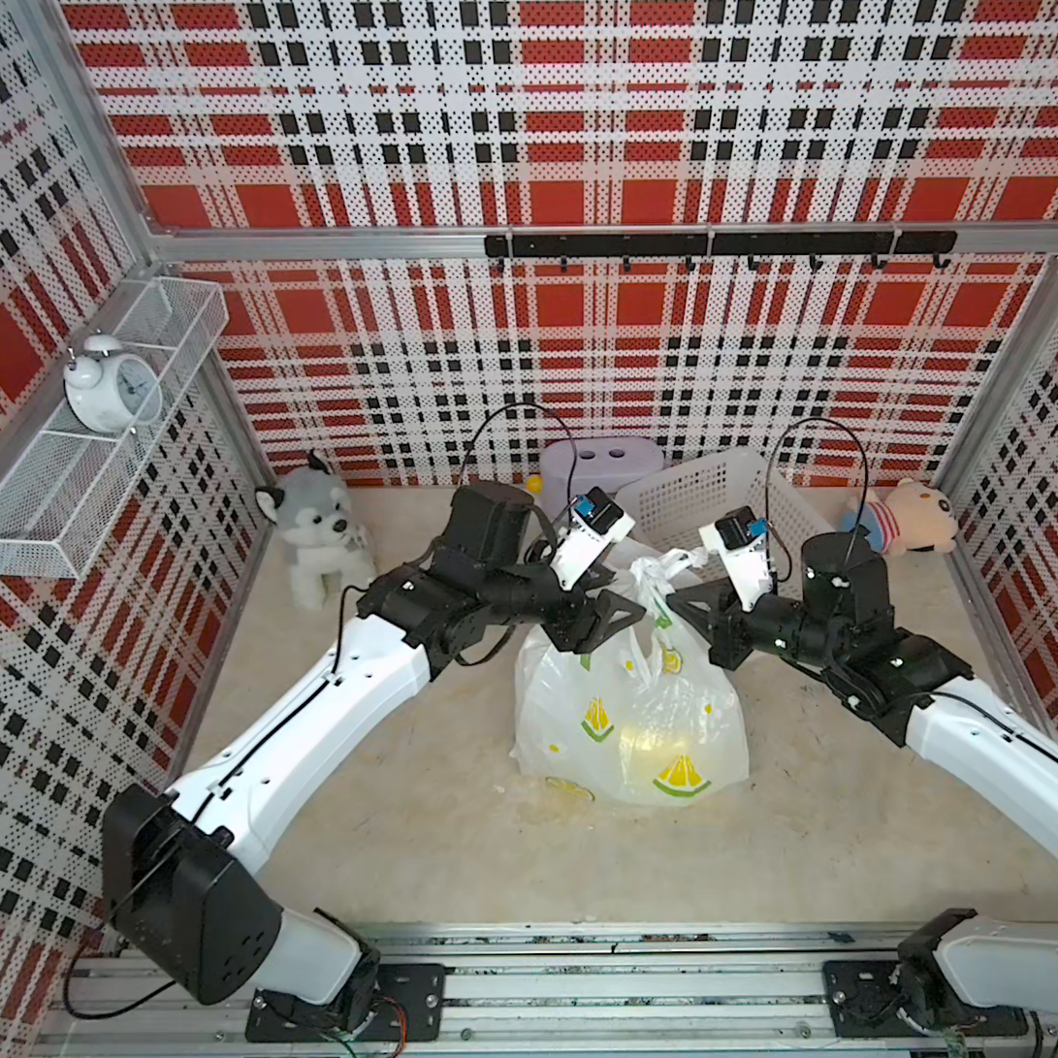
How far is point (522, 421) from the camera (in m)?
1.19
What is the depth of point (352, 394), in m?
1.12
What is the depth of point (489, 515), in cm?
56.6
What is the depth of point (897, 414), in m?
1.17
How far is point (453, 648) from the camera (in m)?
0.55
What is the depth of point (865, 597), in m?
0.58
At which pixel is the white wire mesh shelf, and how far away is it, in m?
(175, 323), 0.918 m
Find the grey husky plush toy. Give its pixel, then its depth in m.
(330, 548), 1.009 m
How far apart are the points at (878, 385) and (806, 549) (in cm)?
64.2
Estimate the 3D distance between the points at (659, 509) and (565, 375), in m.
0.26
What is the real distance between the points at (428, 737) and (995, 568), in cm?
92.0
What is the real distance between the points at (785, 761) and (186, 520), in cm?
89.9
